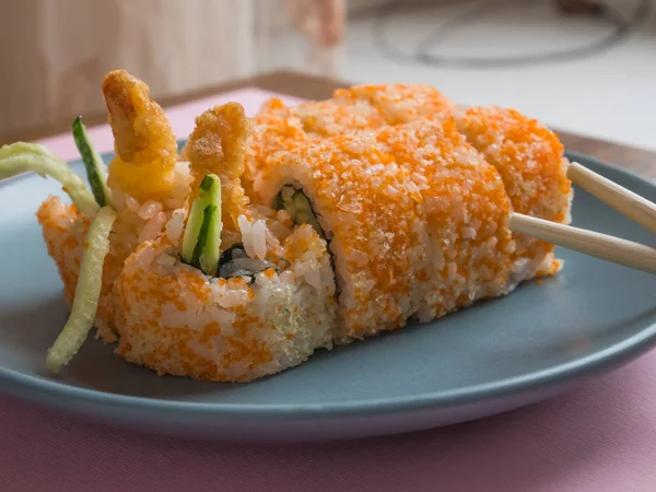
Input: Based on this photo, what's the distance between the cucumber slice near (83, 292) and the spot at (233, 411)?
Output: approx 66 millimetres
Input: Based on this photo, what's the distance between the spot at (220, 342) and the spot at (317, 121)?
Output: approx 89 millimetres
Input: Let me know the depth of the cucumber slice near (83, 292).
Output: About 377 millimetres.
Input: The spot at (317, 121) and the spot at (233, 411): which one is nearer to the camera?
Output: Going with the spot at (233, 411).
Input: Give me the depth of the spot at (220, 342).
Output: Somewhere near 375 millimetres.
